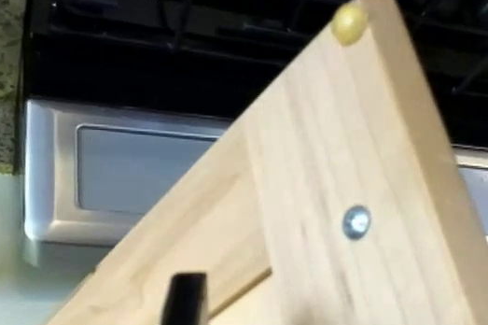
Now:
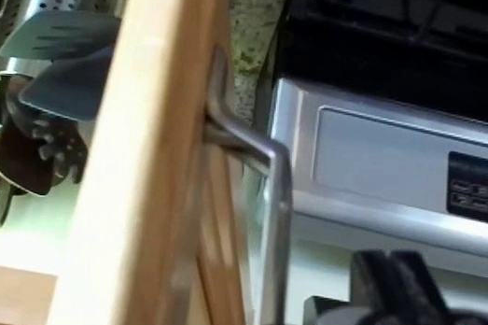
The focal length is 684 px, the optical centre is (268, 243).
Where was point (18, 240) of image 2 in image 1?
out of view
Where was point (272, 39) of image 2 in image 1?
[20, 60]
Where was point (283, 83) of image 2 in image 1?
[32, 105]
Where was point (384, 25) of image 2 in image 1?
[139, 33]
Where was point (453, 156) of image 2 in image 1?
hidden
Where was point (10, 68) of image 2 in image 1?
out of view
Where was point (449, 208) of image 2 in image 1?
hidden
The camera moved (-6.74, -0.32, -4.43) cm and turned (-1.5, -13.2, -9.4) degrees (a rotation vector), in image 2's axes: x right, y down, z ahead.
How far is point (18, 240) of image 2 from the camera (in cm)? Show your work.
In image 1: out of view, so can't triangulate
Depth by eye ≈ 79.3 cm
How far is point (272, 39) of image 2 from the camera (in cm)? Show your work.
In image 1: (20, 60)
Lens distortion: small
Without the rotation = (20, 60) rotated by (1.5, 13.2, 9.4) degrees = (218, 26)
Parallax in x = 218 − 272 = -54 px
Pixels from centre = 218 − 268 = -50 px
Depth = (focal length × move right − pixels from centre × move ahead) / parallax = (684 × (-6.74) − (-50) × (-4.43)) / (-54) = (-4610.16 − 221.5) / (-54) = -4831.66 / (-54) = 89.5 cm
